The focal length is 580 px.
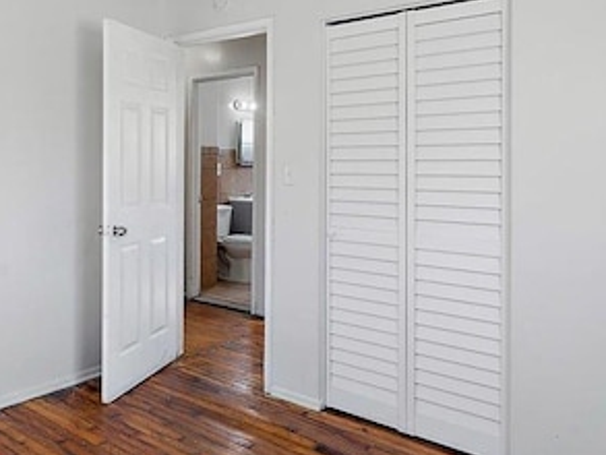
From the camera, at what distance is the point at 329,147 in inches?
122

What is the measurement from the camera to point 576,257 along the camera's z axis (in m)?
2.49

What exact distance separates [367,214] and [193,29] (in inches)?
64.3

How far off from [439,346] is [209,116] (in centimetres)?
356

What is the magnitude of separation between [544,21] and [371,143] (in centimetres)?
91

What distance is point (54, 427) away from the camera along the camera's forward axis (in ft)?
9.05

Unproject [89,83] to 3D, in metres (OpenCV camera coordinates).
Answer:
(-1.26, -0.85, 3.21)

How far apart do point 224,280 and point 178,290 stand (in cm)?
236

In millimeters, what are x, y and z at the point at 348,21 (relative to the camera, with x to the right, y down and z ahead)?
(222, -1068, 2986)

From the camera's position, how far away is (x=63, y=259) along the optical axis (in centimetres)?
318

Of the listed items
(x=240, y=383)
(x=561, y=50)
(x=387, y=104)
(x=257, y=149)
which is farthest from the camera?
(x=257, y=149)

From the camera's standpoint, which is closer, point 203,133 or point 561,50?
point 561,50

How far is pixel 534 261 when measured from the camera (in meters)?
2.57

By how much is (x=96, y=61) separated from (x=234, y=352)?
2118mm

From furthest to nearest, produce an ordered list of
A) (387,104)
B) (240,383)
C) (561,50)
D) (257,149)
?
(257,149) → (240,383) → (387,104) → (561,50)

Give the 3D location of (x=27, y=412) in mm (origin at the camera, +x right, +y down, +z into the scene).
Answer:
(-1414, 945, 2888)

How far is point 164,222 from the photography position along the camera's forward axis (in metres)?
3.53

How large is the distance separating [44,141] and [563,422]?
2754 millimetres

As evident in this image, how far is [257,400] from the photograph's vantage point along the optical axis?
3.27 metres

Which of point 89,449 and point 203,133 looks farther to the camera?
point 203,133

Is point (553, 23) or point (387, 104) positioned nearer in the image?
point (553, 23)

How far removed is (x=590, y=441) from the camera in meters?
2.51

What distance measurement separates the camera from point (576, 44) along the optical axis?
7.91 feet
